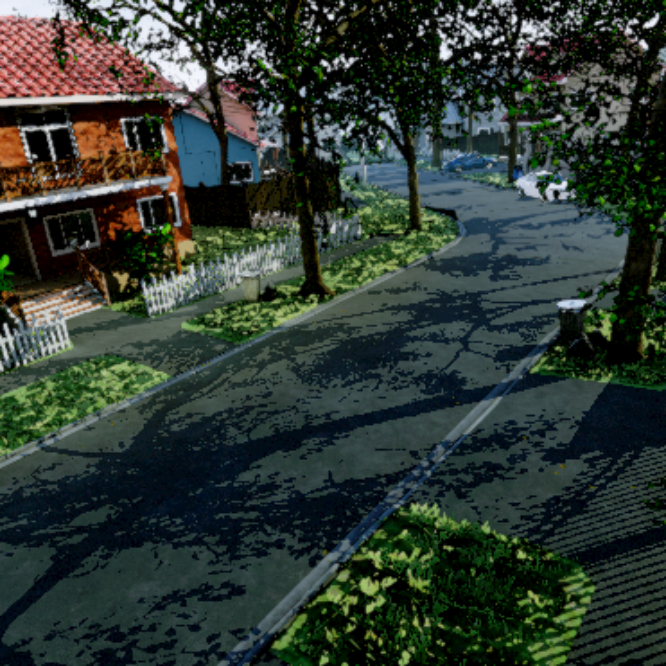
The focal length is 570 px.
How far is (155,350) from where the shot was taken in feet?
50.2

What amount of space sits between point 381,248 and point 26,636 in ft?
66.9

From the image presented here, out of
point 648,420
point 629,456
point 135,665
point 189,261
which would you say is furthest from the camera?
point 189,261

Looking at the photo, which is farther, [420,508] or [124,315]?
[124,315]

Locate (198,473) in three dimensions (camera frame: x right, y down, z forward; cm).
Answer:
(-232, 243, 971)

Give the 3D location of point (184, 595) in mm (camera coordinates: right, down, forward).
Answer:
(-1901, 3352, 7110)

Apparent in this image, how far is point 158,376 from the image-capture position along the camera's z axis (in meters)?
13.9

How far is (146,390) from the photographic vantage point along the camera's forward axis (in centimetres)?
1318

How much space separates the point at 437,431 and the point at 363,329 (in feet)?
19.0

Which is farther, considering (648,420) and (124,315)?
(124,315)

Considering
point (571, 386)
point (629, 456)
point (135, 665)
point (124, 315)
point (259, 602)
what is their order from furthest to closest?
point (124, 315) → point (571, 386) → point (629, 456) → point (259, 602) → point (135, 665)

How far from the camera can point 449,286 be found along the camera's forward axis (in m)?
19.1

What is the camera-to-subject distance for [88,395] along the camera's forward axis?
42.7 feet

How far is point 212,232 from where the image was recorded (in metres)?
30.7

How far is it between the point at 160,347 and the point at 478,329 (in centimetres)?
852

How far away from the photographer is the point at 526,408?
11.0 meters

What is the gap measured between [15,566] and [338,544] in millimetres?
4558

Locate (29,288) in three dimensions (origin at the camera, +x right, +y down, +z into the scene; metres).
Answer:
(-10.35, -1.49, 19.36)

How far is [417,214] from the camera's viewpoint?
28.1m

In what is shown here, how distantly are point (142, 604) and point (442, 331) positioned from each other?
10.3m

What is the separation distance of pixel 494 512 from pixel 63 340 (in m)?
13.0

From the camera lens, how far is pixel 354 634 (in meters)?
6.35
